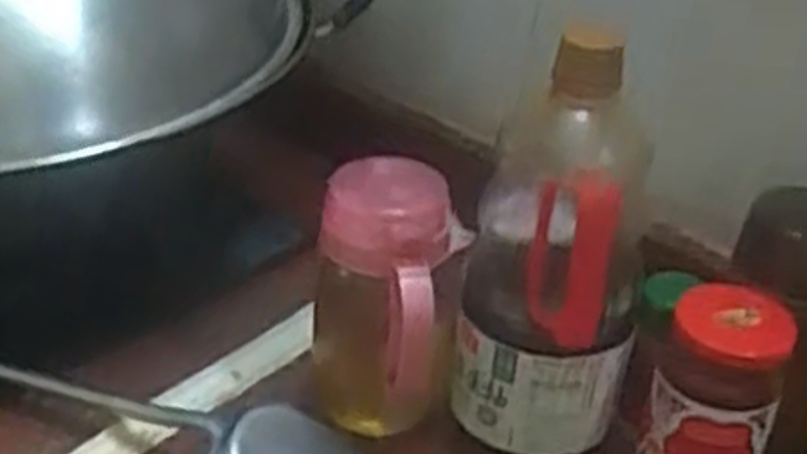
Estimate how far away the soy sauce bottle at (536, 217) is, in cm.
68.4
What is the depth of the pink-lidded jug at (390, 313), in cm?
70.8
